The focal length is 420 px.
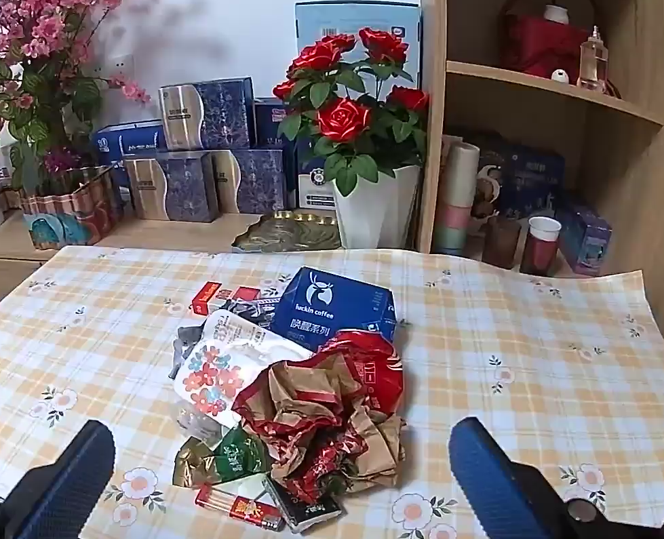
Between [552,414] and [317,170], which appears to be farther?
[317,170]

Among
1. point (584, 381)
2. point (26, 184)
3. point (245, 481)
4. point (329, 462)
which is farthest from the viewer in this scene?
point (26, 184)

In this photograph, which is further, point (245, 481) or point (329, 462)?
point (245, 481)

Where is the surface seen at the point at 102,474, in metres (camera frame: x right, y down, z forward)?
(-0.060, 0.053, 0.088)

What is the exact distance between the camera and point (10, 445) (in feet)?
1.146

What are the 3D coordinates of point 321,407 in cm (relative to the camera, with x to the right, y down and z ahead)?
(-0.8, 11.5, 33.5)

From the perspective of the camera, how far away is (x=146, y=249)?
0.772 metres

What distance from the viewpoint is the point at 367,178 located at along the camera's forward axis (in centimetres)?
62.1

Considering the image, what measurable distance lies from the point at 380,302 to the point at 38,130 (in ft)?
3.476

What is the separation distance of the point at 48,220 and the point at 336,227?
2.230ft

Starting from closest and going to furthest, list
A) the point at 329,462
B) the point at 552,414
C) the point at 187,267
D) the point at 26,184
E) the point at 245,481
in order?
the point at 329,462 < the point at 245,481 < the point at 552,414 < the point at 187,267 < the point at 26,184

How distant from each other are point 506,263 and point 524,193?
0.239 meters

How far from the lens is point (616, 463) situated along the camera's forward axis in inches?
14.30

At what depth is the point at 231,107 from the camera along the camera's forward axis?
84.5 centimetres

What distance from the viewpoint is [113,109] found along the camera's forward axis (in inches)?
41.52

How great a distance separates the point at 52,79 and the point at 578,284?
1320mm

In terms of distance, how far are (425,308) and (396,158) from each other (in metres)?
0.259

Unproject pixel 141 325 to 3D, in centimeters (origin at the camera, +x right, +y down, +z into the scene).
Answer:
(-27.7, 7.9, 56.1)

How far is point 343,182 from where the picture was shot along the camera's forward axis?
628mm

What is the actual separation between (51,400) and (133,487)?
0.186 metres

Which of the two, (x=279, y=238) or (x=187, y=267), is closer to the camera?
(x=187, y=267)

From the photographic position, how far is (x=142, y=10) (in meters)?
0.895

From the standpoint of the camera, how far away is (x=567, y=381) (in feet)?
1.580
